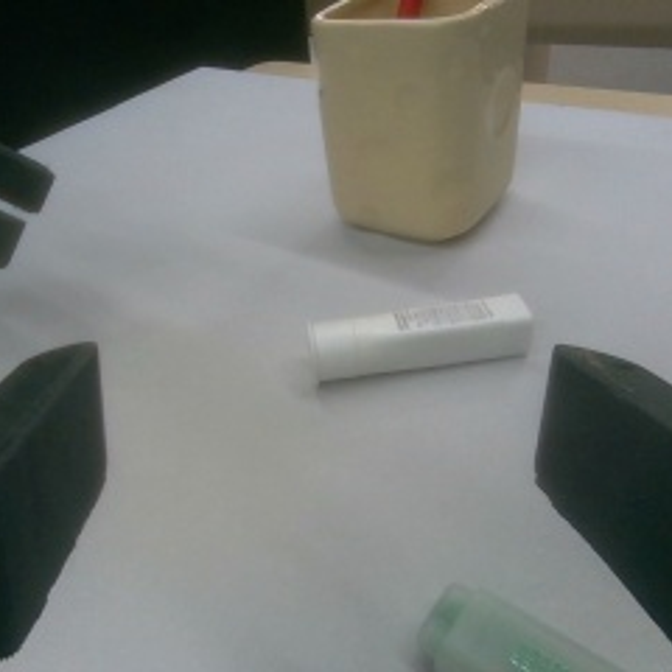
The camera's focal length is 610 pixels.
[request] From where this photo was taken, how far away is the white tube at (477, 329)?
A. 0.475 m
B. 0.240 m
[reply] B
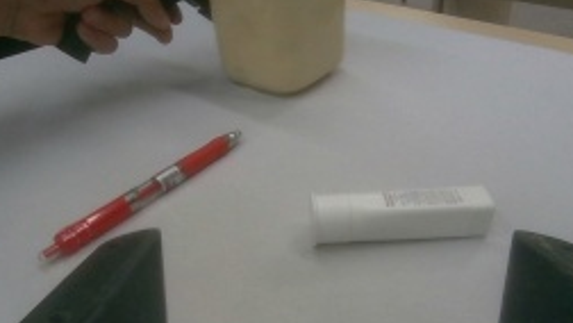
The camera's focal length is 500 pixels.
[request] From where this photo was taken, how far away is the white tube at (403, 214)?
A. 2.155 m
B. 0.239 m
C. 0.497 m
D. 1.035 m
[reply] B
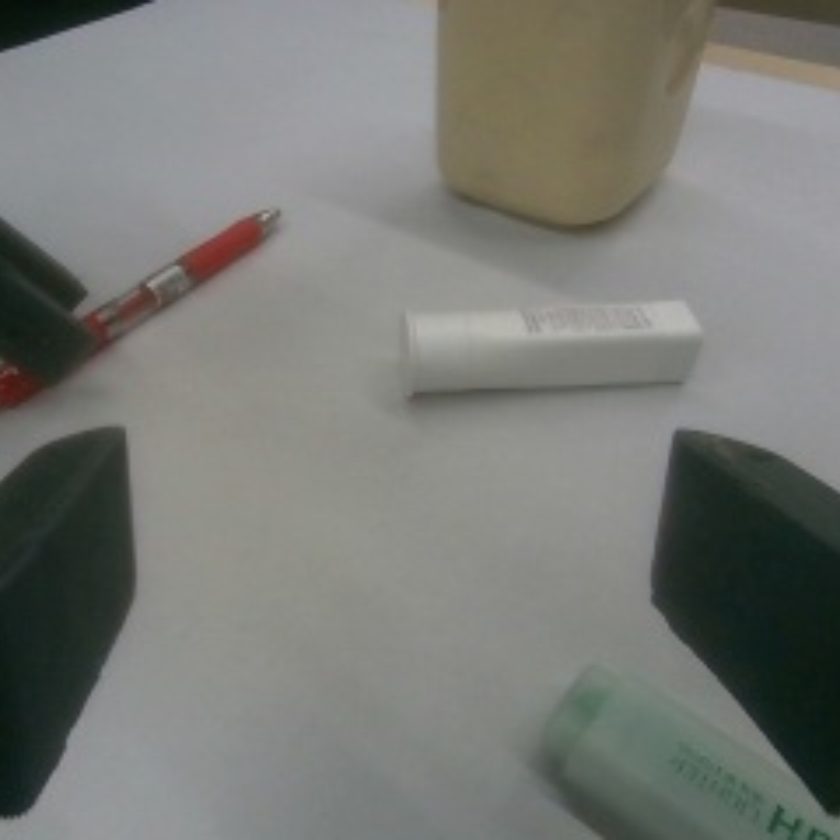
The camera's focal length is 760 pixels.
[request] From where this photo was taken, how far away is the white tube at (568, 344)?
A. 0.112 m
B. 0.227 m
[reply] B
